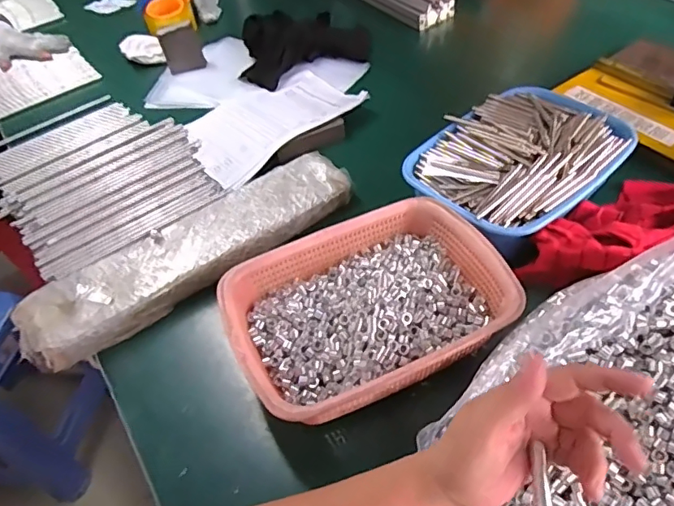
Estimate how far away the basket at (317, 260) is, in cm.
58.6
